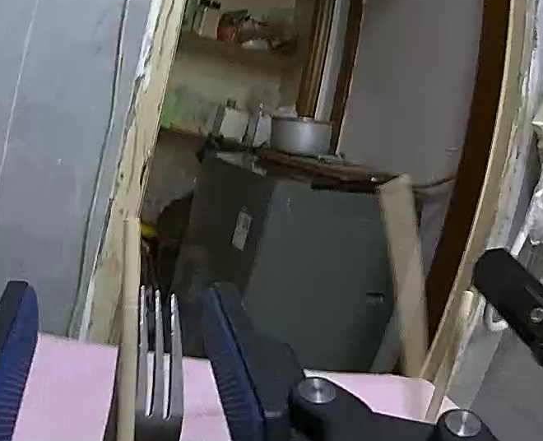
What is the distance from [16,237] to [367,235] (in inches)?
35.33

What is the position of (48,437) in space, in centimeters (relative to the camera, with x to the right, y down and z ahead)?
(-13.5, 14.7, 28.8)

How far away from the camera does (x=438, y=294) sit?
3.480ft

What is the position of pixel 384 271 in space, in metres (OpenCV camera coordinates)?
(0.315, 0.140, 1.370)

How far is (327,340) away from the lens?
4.427 feet

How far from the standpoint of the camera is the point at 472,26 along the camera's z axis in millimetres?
1273

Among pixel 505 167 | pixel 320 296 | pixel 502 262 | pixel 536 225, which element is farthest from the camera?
pixel 320 296

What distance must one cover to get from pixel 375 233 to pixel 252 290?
363 millimetres

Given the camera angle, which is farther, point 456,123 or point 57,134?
point 456,123

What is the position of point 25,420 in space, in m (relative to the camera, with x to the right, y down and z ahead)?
(-0.156, 0.141, 0.295)

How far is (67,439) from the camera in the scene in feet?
0.96

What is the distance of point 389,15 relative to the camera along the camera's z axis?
169.3 centimetres

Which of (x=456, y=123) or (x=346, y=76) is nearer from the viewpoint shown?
(x=456, y=123)

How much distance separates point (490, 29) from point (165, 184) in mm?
1421

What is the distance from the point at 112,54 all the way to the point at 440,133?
1032mm

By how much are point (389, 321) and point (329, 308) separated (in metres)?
0.23

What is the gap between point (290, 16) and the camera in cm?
211.3

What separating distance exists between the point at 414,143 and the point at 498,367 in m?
0.74

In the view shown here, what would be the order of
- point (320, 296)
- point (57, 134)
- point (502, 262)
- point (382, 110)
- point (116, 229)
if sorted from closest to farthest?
point (502, 262)
point (57, 134)
point (116, 229)
point (320, 296)
point (382, 110)

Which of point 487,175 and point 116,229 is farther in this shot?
point 487,175

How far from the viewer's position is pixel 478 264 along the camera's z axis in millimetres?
186

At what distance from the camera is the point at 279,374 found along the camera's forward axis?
90mm

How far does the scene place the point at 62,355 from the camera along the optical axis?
15.74 inches
